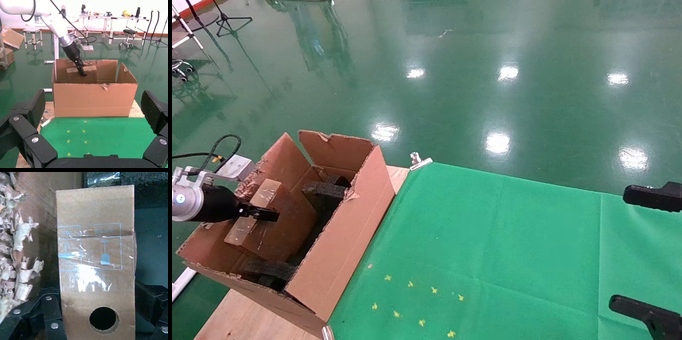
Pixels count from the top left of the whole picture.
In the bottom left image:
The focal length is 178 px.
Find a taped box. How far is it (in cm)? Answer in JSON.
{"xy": [96, 274], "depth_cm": 12.5}
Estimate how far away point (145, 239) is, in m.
0.320
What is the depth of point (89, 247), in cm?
12.5
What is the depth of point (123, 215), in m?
0.121
